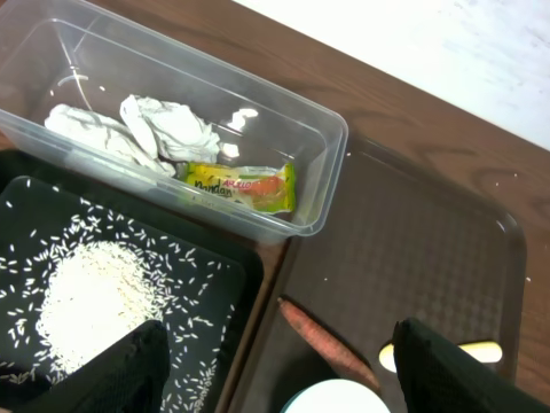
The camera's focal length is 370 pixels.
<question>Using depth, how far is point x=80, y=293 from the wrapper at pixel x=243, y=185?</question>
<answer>18.9 centimetres.</answer>
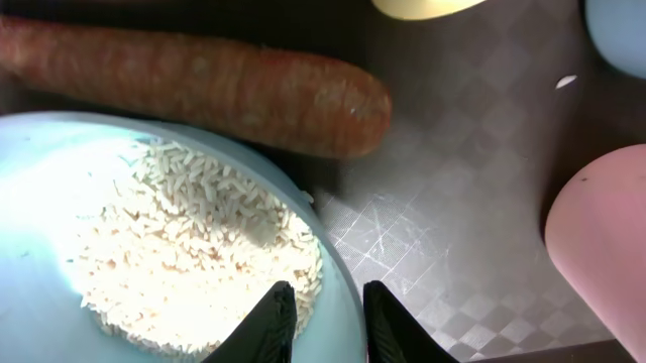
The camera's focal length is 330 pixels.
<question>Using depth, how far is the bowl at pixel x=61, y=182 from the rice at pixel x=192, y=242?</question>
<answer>4.7 centimetres.</answer>
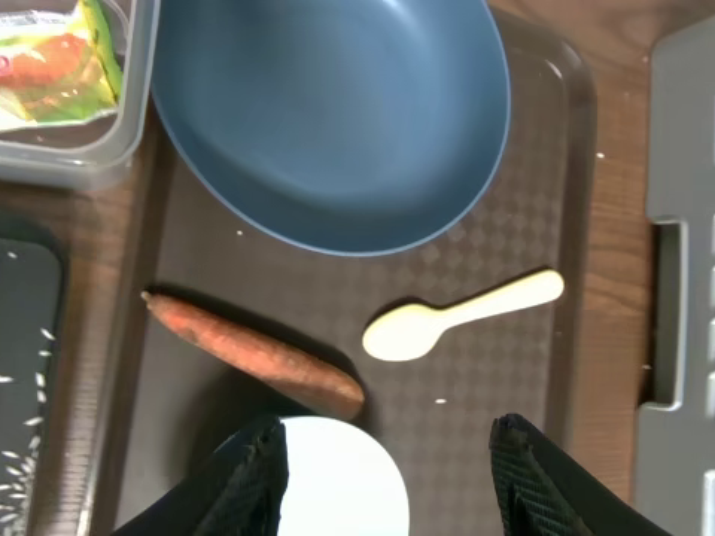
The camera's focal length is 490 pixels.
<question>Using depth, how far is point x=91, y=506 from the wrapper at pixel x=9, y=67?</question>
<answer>21.9 centimetres.</answer>
